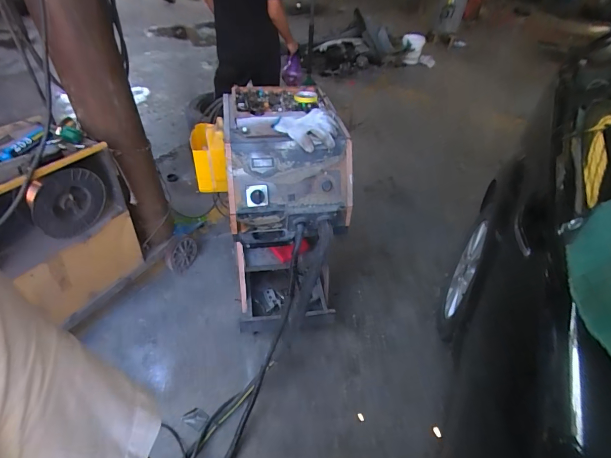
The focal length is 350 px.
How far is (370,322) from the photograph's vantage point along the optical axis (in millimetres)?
1586

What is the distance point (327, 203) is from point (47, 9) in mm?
921

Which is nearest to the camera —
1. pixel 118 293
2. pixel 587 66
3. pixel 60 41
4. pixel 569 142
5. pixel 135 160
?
pixel 569 142

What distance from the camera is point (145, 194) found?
1.447 meters

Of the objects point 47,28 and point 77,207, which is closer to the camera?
point 47,28

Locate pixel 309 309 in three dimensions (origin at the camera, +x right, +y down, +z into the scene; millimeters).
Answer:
(17, 331, 1439)

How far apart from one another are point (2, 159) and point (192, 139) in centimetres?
55.9

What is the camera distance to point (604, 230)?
563 mm

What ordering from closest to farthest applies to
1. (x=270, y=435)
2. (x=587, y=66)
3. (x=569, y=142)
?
1. (x=569, y=142)
2. (x=270, y=435)
3. (x=587, y=66)

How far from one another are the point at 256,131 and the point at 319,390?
0.973m

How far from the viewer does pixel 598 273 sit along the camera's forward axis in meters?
0.514

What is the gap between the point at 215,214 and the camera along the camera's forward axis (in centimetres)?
188.7

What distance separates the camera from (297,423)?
122.9 centimetres

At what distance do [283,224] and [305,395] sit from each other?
68.7 cm

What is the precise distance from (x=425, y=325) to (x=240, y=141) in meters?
1.122

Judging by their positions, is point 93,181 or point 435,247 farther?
point 435,247

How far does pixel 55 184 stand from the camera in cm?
111.4

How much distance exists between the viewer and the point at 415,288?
5.622 ft

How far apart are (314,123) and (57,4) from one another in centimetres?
74.8

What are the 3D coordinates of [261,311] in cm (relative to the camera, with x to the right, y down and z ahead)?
(-18.4, 34.5, 145.7)

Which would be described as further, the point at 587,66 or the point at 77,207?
the point at 587,66

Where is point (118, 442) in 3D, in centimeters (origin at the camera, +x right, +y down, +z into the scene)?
(-13.4, 15.3, 24.7)

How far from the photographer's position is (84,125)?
119.5cm
